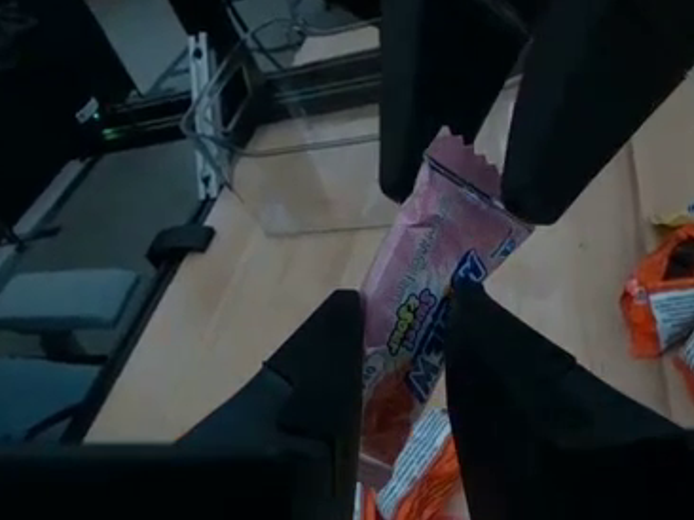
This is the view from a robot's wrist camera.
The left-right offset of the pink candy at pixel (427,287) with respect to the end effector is 0.007 m to the right.
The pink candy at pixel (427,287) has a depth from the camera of 0.110 m.
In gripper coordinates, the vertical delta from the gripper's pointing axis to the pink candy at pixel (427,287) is 0.003 m up.
